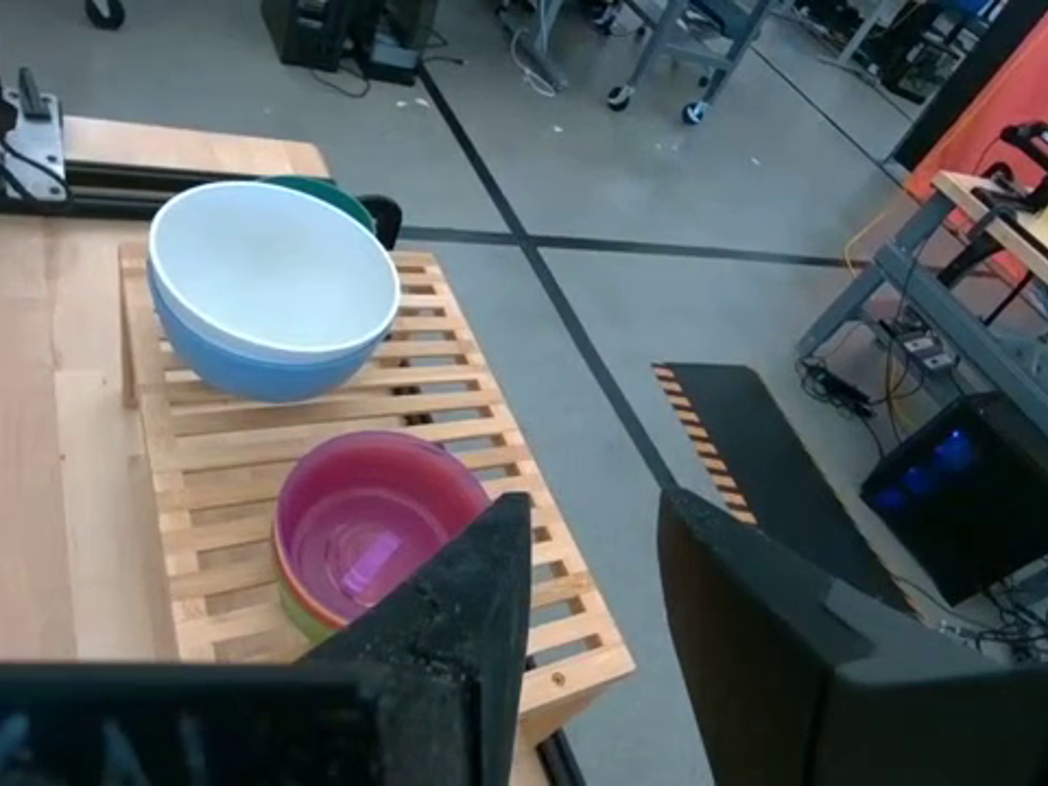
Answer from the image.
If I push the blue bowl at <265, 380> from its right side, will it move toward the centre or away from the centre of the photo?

away from the centre

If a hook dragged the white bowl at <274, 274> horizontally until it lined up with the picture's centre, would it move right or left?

right

